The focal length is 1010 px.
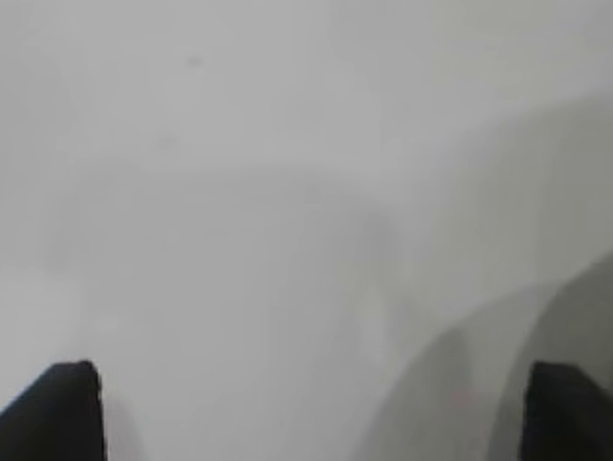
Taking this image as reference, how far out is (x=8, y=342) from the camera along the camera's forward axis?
0.245 meters

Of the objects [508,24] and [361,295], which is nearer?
[361,295]

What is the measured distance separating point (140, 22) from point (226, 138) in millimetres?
41

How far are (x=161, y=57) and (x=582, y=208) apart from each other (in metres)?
0.159

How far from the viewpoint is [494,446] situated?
305mm

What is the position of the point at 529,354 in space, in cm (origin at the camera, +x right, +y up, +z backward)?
(7.1, -3.9, -32.3)

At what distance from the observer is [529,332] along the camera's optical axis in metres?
0.326

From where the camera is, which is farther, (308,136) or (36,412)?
(308,136)

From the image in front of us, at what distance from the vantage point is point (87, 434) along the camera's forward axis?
11.3cm

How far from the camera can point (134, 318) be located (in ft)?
0.860

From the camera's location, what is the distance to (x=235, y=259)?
28.2 centimetres

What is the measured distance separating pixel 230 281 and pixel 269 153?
42 mm

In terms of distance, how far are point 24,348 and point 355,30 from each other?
151 millimetres

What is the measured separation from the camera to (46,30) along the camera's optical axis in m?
0.274

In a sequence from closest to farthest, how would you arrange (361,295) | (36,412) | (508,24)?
(36,412), (361,295), (508,24)

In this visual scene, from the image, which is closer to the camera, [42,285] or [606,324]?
[42,285]

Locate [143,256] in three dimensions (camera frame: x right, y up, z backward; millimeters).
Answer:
(-43, -7, -269)

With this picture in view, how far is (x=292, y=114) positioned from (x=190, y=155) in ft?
0.126

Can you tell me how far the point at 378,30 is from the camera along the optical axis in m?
0.335

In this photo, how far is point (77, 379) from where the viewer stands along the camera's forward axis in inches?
4.41

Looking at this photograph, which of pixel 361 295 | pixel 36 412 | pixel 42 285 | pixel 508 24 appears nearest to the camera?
pixel 36 412

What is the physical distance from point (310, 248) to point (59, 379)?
0.609 feet

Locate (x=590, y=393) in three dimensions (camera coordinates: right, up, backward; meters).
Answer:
(0.031, -0.018, -0.111)
